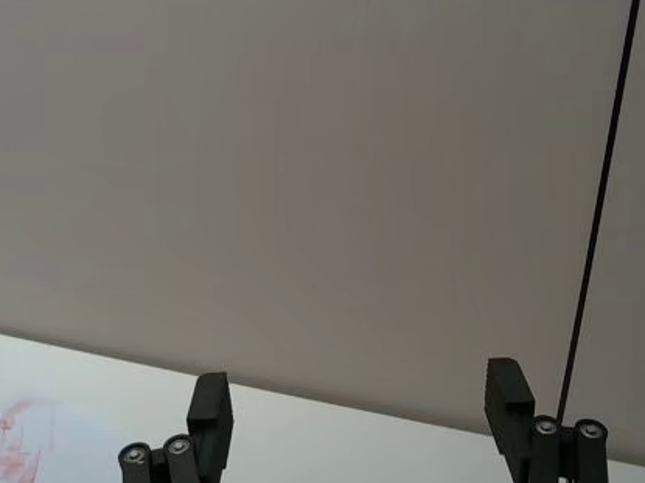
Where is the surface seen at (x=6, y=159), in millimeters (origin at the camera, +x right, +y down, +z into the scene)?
(-262, -69, 512)

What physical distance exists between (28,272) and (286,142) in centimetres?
29.6

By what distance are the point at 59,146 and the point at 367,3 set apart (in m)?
0.28

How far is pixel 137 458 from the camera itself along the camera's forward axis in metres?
0.14

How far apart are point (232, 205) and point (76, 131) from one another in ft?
0.45

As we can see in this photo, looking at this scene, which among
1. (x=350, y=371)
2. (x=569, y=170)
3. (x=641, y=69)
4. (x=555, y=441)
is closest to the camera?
(x=555, y=441)

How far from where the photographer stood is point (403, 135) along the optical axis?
1.279 ft

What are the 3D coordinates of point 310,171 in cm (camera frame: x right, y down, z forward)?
(-0.8, -4.9, 42.5)

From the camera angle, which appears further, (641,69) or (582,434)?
(641,69)

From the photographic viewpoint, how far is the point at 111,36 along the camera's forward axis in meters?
0.43

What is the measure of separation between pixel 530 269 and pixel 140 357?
35.3cm

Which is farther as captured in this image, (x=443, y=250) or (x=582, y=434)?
(x=443, y=250)

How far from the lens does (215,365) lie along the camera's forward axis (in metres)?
0.54

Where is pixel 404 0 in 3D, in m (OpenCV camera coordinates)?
(0.048, -0.141, 0.352)

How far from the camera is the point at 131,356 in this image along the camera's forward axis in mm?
564

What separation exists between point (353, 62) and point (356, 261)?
14.2 centimetres

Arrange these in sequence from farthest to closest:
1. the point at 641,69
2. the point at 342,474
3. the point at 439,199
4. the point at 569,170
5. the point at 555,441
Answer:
the point at 342,474 → the point at 439,199 → the point at 569,170 → the point at 641,69 → the point at 555,441

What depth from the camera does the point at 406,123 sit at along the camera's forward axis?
38.5 centimetres

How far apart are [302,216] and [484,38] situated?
175 millimetres

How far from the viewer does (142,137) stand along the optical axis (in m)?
0.46

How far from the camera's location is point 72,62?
1.474ft

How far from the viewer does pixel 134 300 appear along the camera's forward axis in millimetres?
533
